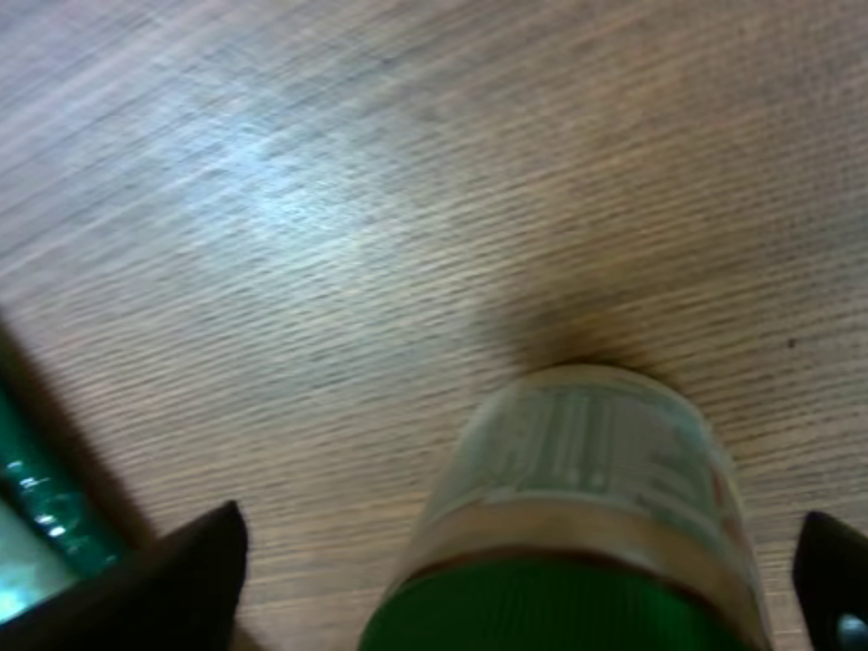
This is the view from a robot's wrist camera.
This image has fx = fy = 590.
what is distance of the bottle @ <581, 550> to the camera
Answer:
About 7.9 centimetres.
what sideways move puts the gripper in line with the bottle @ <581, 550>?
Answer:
Right by 0.8 centimetres.
